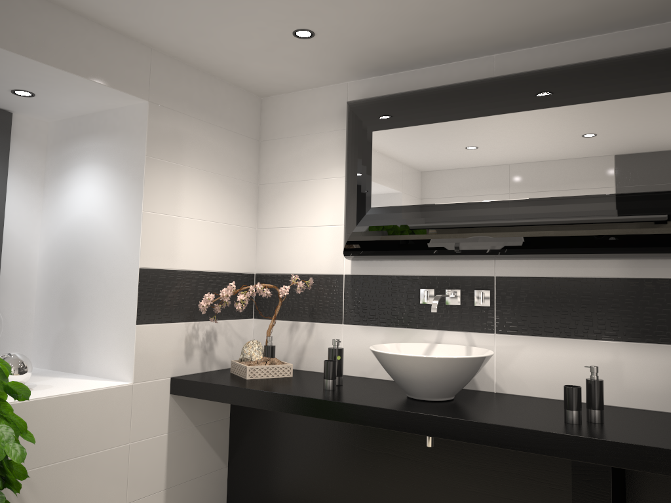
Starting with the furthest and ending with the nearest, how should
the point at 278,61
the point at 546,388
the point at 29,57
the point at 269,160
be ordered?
the point at 269,160
the point at 278,61
the point at 546,388
the point at 29,57

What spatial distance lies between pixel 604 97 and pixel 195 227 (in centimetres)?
211

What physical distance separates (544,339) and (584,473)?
805 millimetres

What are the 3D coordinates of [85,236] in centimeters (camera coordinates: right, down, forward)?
(-133, 2, 310)

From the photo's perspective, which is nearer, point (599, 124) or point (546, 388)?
point (599, 124)

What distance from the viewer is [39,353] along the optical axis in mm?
3209

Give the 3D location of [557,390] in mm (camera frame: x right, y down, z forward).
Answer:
(1011, 722, 2647)

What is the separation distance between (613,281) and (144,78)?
2.43m

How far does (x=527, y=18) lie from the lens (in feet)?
8.38

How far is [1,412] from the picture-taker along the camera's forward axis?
6.63 feet

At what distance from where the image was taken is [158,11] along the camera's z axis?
257 centimetres

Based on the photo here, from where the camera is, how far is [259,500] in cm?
322

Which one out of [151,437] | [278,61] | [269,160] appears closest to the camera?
[151,437]

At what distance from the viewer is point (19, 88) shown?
9.15 ft

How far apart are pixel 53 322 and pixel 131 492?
102cm

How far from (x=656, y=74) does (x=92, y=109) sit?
2691mm

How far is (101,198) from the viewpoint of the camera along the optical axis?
3.05m

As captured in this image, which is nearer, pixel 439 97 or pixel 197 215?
pixel 439 97

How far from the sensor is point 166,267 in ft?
9.84

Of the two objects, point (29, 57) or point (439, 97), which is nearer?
point (29, 57)

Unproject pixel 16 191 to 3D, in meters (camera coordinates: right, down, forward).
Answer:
(-1.76, -0.23, 3.20)

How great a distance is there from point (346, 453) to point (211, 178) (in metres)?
1.66

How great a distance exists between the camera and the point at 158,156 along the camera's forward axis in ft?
9.78
